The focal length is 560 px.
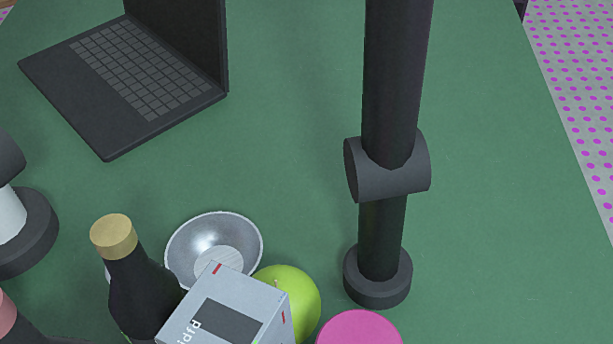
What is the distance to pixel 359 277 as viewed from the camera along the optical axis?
1.970 feet

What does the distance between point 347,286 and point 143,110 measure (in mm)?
421

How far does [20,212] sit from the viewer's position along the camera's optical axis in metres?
0.665

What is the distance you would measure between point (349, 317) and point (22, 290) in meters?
0.403

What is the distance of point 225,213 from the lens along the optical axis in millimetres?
668

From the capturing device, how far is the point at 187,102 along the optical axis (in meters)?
0.844

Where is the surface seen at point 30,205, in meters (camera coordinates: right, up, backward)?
(-0.335, -0.041, -0.692)

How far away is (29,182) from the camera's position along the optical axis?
76.7 centimetres

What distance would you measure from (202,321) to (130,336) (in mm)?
107

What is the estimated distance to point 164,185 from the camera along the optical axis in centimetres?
75.1

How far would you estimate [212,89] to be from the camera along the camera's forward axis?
0.860 meters

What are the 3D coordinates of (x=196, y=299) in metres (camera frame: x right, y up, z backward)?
(-0.081, -0.094, -0.418)

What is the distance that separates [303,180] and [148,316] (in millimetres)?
328

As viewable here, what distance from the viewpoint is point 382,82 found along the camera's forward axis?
0.399 meters

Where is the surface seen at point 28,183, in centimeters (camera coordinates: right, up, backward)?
(-37.3, -1.5, -76.6)

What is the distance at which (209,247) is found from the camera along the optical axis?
674 mm

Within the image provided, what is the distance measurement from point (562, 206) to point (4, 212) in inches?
25.83
